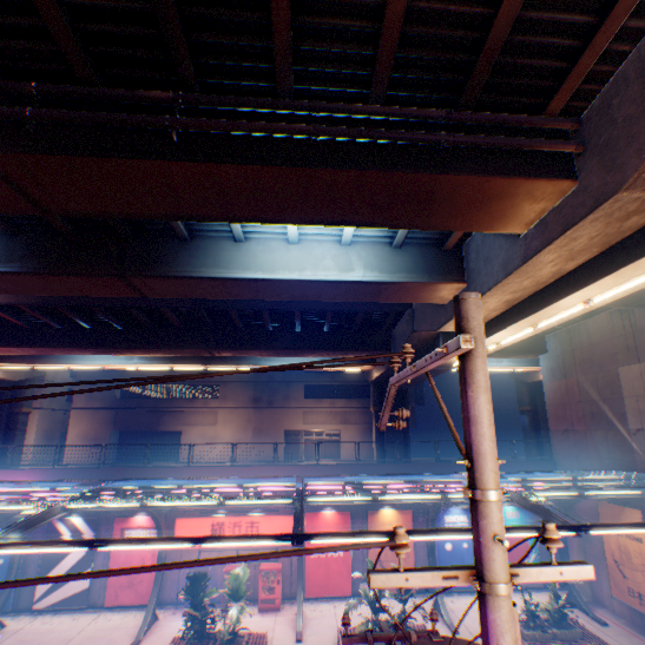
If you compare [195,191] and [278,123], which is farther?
[195,191]

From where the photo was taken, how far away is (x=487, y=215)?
8.79m

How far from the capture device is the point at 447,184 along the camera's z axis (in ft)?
25.4

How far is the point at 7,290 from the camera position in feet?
45.0

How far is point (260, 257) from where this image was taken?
500 inches

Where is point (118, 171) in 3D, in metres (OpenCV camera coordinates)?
(-3.90, -2.88, 7.55)

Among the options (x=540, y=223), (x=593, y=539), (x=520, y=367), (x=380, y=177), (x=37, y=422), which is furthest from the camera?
(x=37, y=422)

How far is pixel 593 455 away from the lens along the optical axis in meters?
19.6

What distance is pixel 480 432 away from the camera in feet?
8.13

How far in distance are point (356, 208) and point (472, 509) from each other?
286 inches

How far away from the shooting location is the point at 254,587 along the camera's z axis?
20.2m

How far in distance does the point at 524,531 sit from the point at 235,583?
1227 cm

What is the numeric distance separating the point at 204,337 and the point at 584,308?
763 inches

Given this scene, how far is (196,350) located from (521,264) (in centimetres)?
1914

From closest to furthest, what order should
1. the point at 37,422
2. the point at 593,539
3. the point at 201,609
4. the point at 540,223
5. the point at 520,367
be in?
the point at 540,223
the point at 201,609
the point at 593,539
the point at 520,367
the point at 37,422

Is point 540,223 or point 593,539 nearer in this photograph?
point 540,223

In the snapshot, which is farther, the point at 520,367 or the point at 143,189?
the point at 520,367

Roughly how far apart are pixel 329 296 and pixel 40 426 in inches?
1690

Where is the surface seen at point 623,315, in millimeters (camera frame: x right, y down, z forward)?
(14937, -345, 18161)

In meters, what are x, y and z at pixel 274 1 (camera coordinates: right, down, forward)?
(-0.71, -4.80, 5.93)

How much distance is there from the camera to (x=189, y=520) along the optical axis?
20721 millimetres

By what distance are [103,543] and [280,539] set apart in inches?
156

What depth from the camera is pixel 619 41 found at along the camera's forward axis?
666 centimetres
